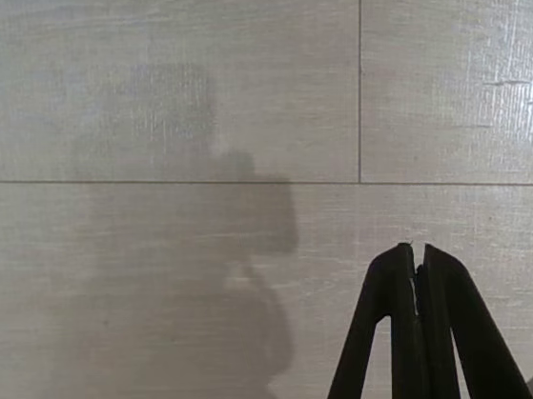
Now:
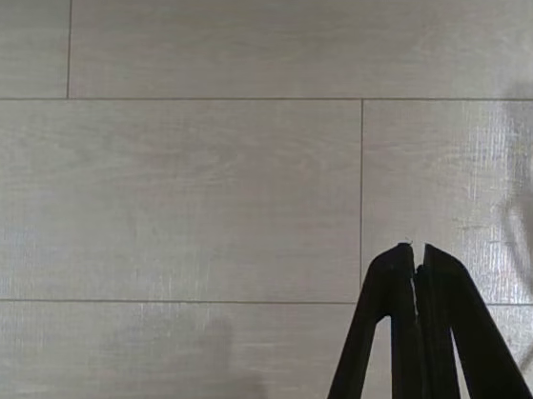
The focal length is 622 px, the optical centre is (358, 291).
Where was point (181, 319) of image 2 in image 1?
[137, 204]
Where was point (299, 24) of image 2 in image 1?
out of view
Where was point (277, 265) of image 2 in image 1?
[253, 134]
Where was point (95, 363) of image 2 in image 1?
[40, 258]
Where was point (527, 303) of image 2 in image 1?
out of view
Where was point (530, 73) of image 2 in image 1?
out of view
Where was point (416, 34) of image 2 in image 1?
out of view
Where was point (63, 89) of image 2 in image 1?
out of view
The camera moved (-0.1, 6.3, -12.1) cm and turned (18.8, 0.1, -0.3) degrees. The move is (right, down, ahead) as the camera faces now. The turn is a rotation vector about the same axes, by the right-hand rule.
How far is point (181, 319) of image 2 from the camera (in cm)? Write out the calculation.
Match in image 1: (137, 204)
Lens distortion: small
Without the rotation = (137, 204) rotated by (-18.8, -0.1, 0.3) degrees = (134, 409)
Shift in y = 409 − 319 = 90 px
Pixels from centre = 409 − 291 = 118 px
Depth = (focal length × move down − pixels from centre × move ahead) / shift = (622 × 6.3 − 118 × (-12.1)) / 90 = (3918.6 − (-1427.8)) / 90 = 5346.4 / 90 = 59.4 cm
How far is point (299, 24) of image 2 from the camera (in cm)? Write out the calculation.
Match in image 1: out of view, so can't triangulate
Depth ≈ 59.8 cm
